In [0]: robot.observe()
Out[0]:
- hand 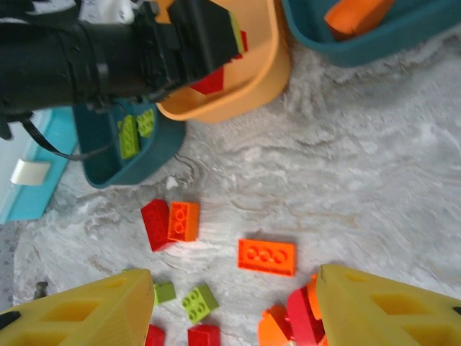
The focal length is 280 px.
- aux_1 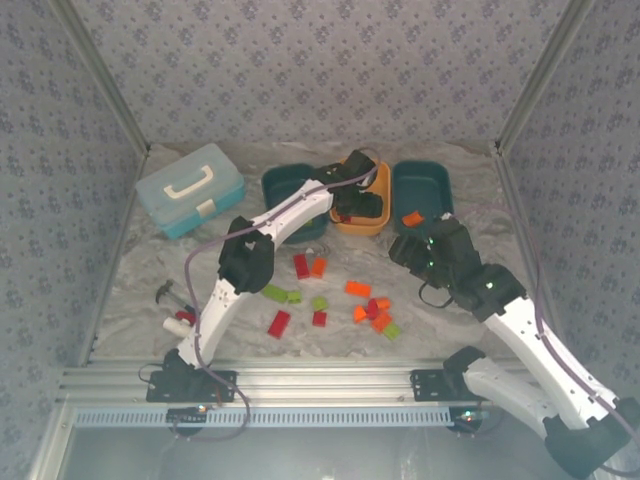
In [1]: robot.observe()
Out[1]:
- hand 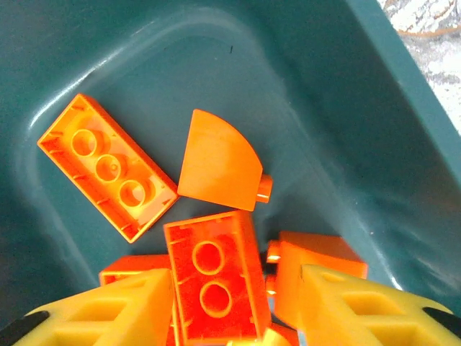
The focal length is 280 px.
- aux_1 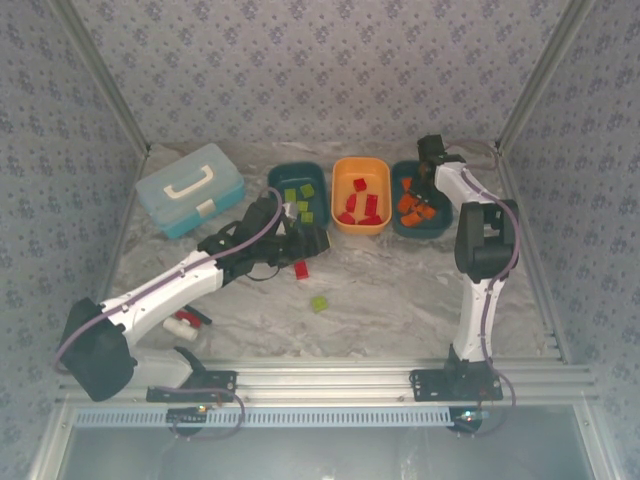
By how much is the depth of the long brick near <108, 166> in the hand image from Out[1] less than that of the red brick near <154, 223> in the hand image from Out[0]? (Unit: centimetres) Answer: 24.5 cm
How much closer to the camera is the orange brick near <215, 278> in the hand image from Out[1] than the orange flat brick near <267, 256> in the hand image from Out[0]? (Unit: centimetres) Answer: 19.3 cm
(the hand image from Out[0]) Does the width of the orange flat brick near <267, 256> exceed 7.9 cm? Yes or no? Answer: no
